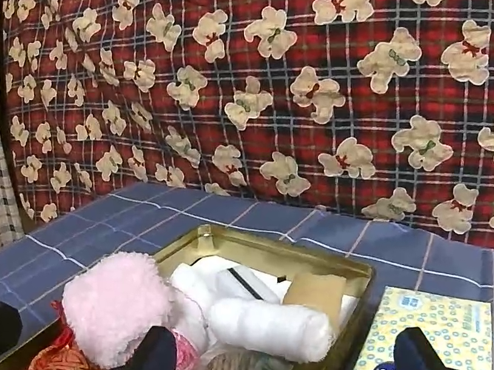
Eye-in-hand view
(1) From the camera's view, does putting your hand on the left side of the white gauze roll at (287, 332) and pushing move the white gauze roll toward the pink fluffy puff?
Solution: no
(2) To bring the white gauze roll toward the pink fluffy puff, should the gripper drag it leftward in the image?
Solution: yes
